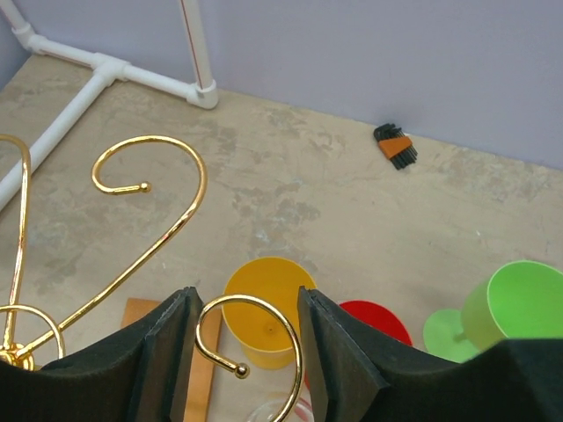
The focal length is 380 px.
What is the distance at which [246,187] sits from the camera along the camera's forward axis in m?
0.564

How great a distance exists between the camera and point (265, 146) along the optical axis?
60.0 cm

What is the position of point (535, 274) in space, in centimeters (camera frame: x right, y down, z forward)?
(22.5, 5.7, 35.3)

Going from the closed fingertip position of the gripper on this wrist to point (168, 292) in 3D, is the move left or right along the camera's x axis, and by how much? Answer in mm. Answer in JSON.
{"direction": "left", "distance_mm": 135}

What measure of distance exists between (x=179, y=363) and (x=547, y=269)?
0.354 m

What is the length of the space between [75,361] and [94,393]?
0.078ft

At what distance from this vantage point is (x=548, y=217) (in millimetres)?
556

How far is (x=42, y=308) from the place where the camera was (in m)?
0.471

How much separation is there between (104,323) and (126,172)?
227mm

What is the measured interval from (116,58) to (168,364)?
2.230 feet

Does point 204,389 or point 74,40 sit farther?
point 74,40

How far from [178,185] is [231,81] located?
20.3 cm

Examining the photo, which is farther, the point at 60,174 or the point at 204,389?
the point at 60,174

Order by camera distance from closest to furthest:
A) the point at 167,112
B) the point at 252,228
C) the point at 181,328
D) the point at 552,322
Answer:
the point at 181,328
the point at 552,322
the point at 252,228
the point at 167,112

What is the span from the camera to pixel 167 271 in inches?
19.74

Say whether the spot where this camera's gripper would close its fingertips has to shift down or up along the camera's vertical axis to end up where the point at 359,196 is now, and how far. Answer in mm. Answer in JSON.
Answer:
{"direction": "up", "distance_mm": 49}

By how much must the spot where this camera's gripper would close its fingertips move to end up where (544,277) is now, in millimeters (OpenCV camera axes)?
(245, 31, 203)

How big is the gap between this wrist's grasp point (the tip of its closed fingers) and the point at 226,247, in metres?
0.379

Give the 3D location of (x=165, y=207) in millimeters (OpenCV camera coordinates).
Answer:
(-169, -4, 545)

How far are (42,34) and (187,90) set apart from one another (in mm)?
315

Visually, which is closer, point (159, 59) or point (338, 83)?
point (338, 83)

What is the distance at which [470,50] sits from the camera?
0.477 meters

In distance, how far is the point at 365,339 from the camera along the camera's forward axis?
8.8 cm

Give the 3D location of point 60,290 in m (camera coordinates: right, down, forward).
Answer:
(-0.294, 0.106, 0.483)

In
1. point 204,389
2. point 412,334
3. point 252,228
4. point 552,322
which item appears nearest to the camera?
point 552,322

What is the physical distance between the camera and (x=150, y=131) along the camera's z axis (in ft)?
1.989

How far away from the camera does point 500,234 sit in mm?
543
